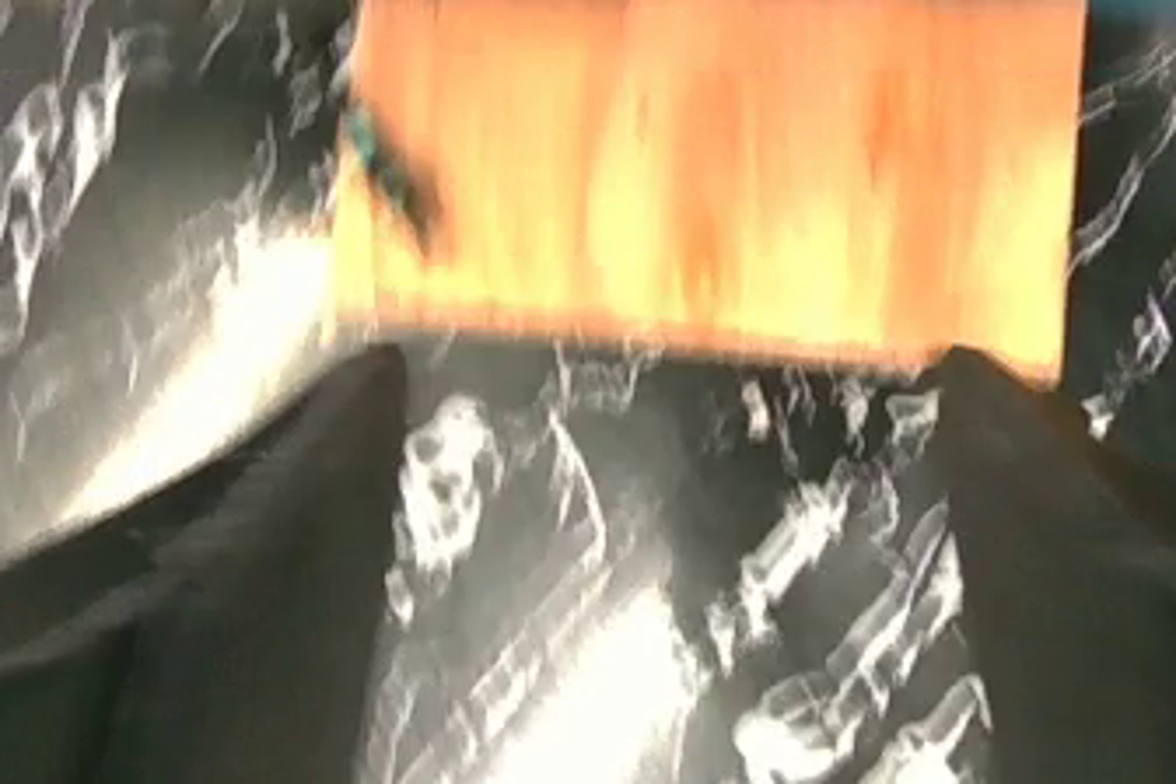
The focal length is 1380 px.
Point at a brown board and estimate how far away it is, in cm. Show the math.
Pixel: (708, 131)
Edges: (360, 106), (1075, 163)
Apparent span = sqrt((1075 - 360)**2 + (163 - 106)**2) = 717 px
Physical span ~ 21.7 cm
Depth = focal length * physical span / apparent span = 1380 * 21.7 / 717 = 41.8 cm
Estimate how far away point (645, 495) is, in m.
0.417
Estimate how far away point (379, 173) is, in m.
0.414
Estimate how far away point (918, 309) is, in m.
0.408
